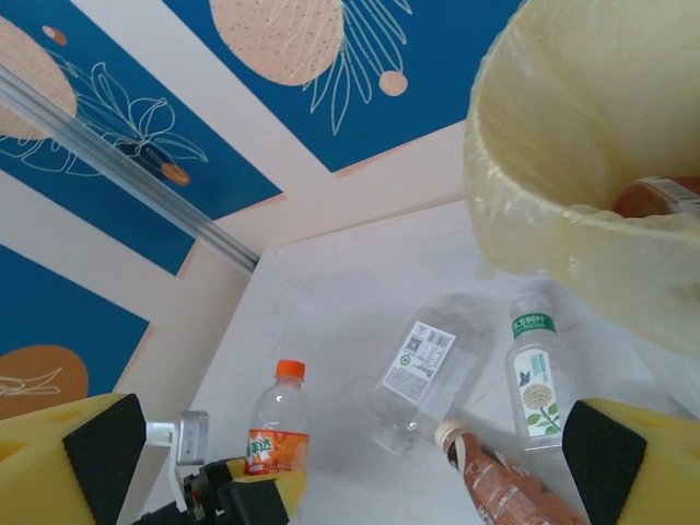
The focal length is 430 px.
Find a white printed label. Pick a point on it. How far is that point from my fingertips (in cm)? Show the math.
Where the fingertips would meet: pixel (354, 416), depth: about 9.4 cm
White printed label: pixel (427, 347), depth: about 48.2 cm
Ahead = object depth - fingertip depth = 48.2 - 9.4 = 38.8 cm
Right of the fingertips: about 8.7 cm
Down from the fingertips: about 6.1 cm
Total distance = sqrt(ahead^2 + right^2 + down^2) = sqrt(38.8^2 + 8.7^2 + 6.1^2) = 40.2 cm
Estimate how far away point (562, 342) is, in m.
0.400
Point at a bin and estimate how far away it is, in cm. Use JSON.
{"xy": [584, 108], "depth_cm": 29.7}
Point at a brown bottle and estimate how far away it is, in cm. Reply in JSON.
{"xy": [509, 497], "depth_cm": 33.7}
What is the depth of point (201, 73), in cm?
60.5
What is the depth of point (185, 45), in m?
0.571
